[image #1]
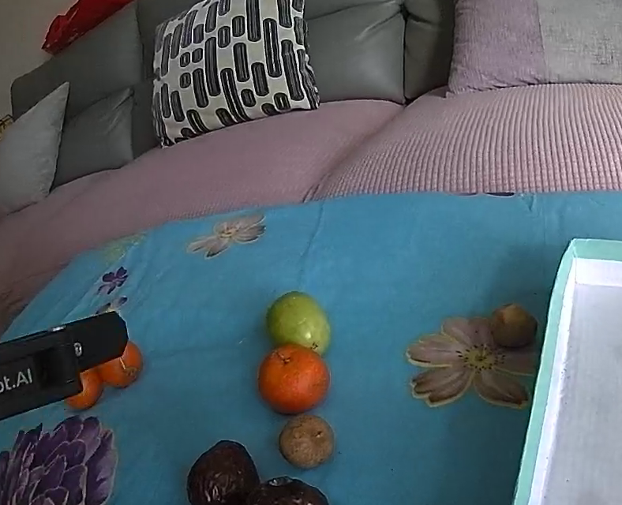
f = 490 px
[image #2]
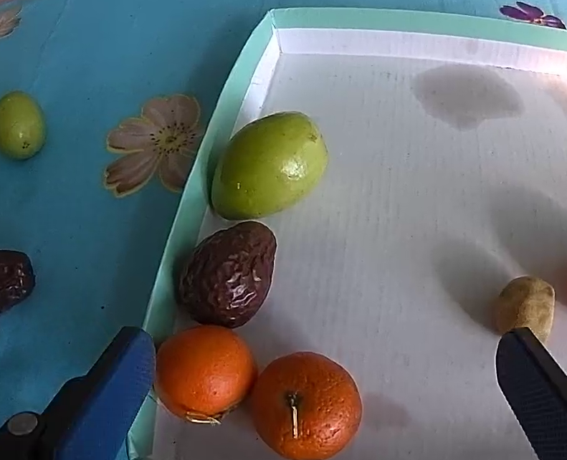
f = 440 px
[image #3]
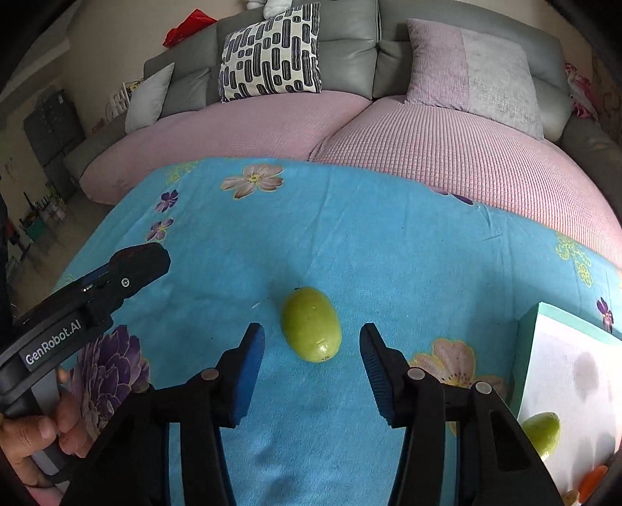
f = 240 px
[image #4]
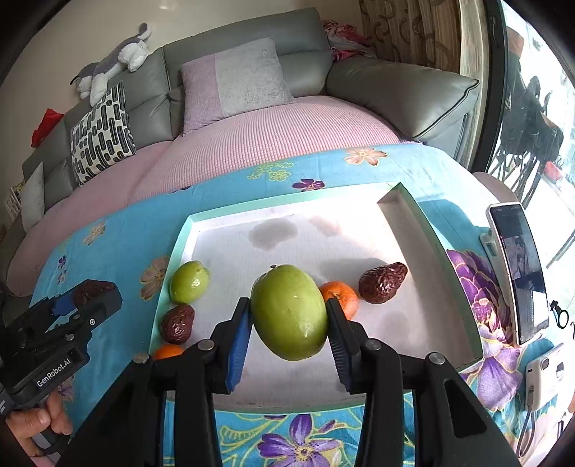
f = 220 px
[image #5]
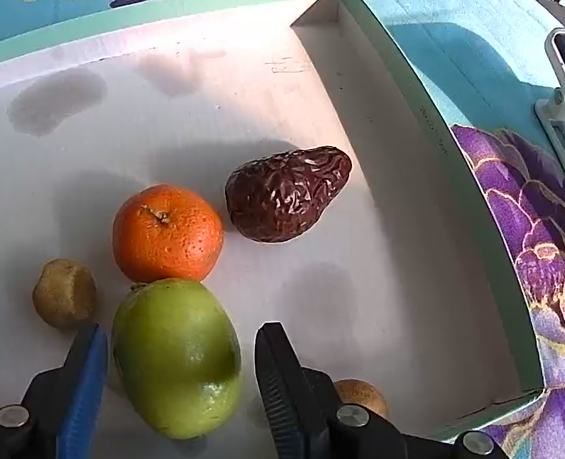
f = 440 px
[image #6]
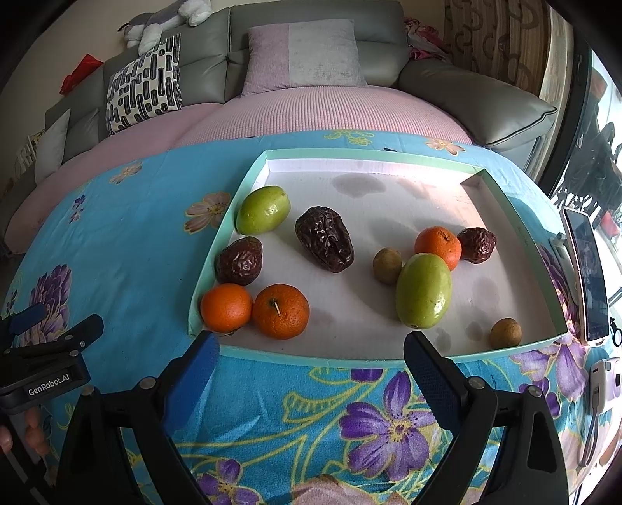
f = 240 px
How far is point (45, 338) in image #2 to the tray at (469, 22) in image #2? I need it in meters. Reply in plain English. The distance separating point (45, 338) in image #2 and the tray at (469, 22) in image #2 is roughly 0.271 m.
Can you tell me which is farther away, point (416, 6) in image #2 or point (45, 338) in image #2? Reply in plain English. From the camera's viewpoint, the farther of point (416, 6) in image #2 and point (45, 338) in image #2 is point (416, 6) in image #2.
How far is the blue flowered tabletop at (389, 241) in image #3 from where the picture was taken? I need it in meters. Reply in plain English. The photo places the blue flowered tabletop at (389, 241) in image #3 at a depth of 0.205 m.
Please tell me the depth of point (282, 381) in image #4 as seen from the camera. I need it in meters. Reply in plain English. Point (282, 381) in image #4 lies at roughly 0.163 m from the camera.
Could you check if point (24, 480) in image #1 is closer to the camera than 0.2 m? No.
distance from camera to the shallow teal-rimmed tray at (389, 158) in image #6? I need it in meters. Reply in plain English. The range from the camera to the shallow teal-rimmed tray at (389, 158) in image #6 is 0.255 m.
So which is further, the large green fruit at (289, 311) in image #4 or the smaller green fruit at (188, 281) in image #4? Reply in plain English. Of the large green fruit at (289, 311) in image #4 and the smaller green fruit at (188, 281) in image #4, the one farther from the camera is the smaller green fruit.
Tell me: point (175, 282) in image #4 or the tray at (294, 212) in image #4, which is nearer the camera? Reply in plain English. Weighing point (175, 282) in image #4 against the tray at (294, 212) in image #4 for camera distance, the nearer is point (175, 282) in image #4.
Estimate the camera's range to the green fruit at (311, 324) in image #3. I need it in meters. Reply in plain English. The camera is separated from the green fruit at (311, 324) in image #3 by 0.141 m.
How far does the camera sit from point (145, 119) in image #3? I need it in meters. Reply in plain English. Point (145, 119) in image #3 is at a depth of 0.873 m.
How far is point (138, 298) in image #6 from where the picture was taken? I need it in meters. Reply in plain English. Looking through the camera, point (138, 298) in image #6 is about 0.179 m away.
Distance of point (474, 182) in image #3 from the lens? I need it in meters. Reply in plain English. Relative to the camera, point (474, 182) in image #3 sits at a depth of 0.256 m.
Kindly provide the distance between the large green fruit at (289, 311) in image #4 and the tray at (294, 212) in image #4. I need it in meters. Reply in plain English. Measured in 3D, the distance from the large green fruit at (289, 311) in image #4 to the tray at (294, 212) in image #4 is 0.204 m.
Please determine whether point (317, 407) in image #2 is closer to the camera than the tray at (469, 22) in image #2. Yes.
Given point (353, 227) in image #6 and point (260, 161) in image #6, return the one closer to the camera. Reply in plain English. Depth-wise, of point (353, 227) in image #6 and point (260, 161) in image #6, the nearer is point (353, 227) in image #6.
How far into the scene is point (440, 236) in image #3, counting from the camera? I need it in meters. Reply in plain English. Point (440, 236) in image #3 is at a depth of 0.201 m.
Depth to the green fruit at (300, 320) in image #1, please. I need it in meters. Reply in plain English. The z-distance from the camera to the green fruit at (300, 320) in image #1 is 0.287 m.
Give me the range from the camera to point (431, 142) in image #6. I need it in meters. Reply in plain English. Measured from the camera, point (431, 142) in image #6 is 0.341 m away.
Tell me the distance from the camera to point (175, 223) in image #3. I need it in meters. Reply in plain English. From the lens, point (175, 223) in image #3 is about 0.265 m away.
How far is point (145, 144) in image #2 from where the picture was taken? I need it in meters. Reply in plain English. Looking through the camera, point (145, 144) in image #2 is about 0.234 m away.
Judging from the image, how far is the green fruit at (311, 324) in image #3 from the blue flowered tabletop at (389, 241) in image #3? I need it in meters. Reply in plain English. Going straight from the green fruit at (311, 324) in image #3 to the blue flowered tabletop at (389, 241) in image #3 covers 0.111 m.
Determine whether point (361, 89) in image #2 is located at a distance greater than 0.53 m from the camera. No.
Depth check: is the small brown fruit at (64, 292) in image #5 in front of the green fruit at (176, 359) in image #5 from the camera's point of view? No.
